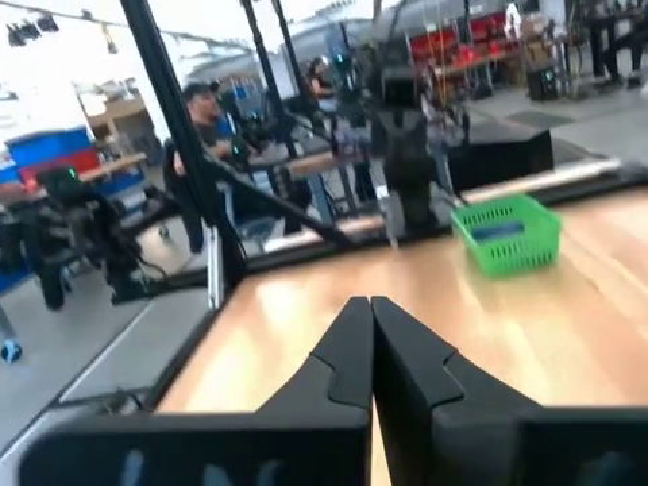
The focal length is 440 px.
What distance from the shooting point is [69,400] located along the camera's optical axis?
7.320 feet

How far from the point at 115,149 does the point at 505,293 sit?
4611 millimetres

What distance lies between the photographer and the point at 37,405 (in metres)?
2.272

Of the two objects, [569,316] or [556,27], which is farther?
[556,27]

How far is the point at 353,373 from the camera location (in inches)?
2.61

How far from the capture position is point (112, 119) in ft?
14.712

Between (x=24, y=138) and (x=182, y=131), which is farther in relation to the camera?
(x=24, y=138)

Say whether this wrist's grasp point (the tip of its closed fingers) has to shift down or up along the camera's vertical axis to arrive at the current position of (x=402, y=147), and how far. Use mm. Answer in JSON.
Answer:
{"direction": "up", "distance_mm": 141}

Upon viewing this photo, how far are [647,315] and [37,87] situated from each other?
16.768 ft

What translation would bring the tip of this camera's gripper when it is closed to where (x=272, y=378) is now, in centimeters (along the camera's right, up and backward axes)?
(-7.2, -13.7, -38.9)

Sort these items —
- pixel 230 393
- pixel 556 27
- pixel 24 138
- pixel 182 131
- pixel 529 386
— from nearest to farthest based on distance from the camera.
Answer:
pixel 529 386 → pixel 230 393 → pixel 182 131 → pixel 24 138 → pixel 556 27

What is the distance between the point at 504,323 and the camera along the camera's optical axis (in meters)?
0.468

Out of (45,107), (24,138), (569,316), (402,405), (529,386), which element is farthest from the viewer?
(45,107)

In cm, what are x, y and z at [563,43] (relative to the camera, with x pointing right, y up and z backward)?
(291.0, 241.8, -516.4)

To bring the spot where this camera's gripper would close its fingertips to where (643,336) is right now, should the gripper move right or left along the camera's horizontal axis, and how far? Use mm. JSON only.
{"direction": "right", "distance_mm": 278}

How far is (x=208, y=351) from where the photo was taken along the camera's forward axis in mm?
603

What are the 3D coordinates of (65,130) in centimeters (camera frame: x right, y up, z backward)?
(-223.2, 97.4, -375.9)

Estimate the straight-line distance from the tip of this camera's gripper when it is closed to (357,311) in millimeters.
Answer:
17

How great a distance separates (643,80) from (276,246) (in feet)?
19.188

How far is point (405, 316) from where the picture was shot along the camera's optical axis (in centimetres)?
9.0

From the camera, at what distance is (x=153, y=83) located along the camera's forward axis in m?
0.726

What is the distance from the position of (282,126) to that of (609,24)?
4861 millimetres

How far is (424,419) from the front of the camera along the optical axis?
6.2cm

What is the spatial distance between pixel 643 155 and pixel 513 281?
11.174 feet

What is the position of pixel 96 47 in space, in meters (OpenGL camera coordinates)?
(-2.278, 1.954, -4.344)

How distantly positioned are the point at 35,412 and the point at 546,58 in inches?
239.66

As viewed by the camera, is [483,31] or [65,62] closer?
[65,62]
